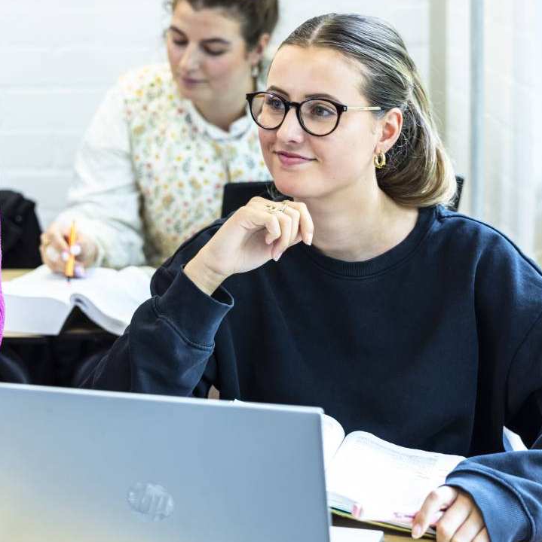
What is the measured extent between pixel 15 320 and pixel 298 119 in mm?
1000

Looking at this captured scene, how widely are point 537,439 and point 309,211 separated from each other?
0.45 meters

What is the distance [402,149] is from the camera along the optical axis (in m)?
1.68

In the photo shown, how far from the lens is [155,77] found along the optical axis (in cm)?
292

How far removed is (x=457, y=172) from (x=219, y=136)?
95cm

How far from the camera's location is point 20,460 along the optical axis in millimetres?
1045

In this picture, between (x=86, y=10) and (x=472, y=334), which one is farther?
(x=86, y=10)

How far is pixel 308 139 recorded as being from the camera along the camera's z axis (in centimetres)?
156

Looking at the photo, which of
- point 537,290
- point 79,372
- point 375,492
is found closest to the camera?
point 375,492

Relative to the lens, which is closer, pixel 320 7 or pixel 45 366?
pixel 45 366

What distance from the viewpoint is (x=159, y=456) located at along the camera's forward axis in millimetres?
995

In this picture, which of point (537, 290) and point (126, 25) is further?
point (126, 25)

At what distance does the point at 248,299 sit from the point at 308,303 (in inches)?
3.6

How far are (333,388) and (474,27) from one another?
1755 millimetres

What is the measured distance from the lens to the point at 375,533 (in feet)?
4.03

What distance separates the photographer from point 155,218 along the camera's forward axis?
288 cm

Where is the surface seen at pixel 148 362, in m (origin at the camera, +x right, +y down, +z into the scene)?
(-0.16, 0.12, 1.48)

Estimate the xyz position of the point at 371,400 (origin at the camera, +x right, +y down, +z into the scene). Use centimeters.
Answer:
(14, 18, 159)

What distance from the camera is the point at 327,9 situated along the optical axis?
3.50 m

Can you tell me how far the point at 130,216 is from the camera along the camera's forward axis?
9.38 feet

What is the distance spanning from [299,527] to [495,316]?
0.67 meters

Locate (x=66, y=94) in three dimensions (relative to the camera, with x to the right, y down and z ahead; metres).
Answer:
(-0.64, -0.55, 3.54)

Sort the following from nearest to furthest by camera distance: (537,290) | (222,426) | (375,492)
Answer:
(222,426)
(375,492)
(537,290)
